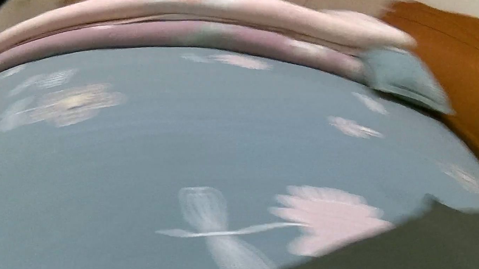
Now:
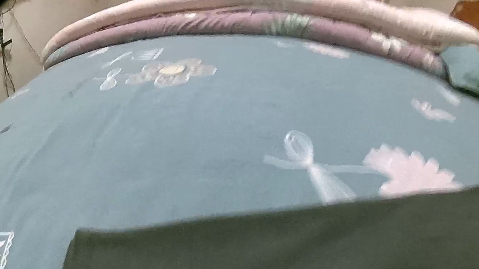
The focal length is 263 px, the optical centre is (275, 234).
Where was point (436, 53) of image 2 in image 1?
[360, 59]
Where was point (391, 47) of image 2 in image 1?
[313, 55]
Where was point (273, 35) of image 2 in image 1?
[188, 47]
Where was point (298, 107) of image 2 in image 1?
[204, 145]
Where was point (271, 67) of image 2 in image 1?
[179, 91]
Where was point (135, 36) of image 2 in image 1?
[49, 53]
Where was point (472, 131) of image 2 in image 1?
[397, 145]
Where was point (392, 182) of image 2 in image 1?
[308, 235]
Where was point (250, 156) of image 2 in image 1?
[150, 224]
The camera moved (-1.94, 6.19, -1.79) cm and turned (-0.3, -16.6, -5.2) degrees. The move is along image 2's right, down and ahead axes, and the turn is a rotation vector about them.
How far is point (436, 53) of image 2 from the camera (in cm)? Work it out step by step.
In image 1: (360, 59)
Lens distortion: too large to triangulate
Estimated depth ≈ 71.1 cm
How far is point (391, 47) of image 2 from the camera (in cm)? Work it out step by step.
In image 1: (313, 55)
Lens distortion: too large to triangulate
Estimated depth ≈ 69.7 cm
